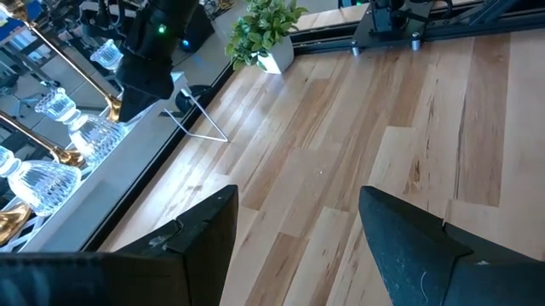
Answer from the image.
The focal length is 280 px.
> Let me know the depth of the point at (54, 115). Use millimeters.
326 millimeters.
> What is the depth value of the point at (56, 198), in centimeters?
32.9 centimeters.
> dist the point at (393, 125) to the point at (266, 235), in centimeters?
23.9 centimeters.
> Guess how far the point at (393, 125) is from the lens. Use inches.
15.6 inches.
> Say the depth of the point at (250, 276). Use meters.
0.338 meters.
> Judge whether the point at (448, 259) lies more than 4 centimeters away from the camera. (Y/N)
Y.
